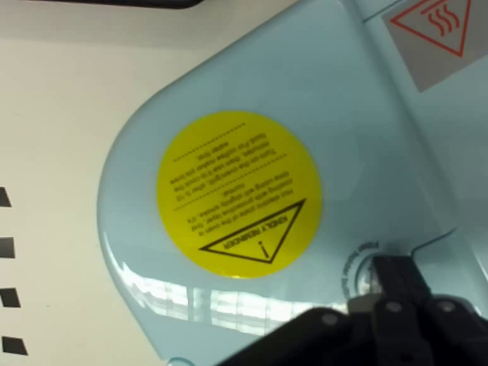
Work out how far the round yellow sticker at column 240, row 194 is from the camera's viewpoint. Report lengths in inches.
Somewhere near 7.1 in.
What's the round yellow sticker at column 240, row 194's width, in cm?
Roughly 6.7 cm.
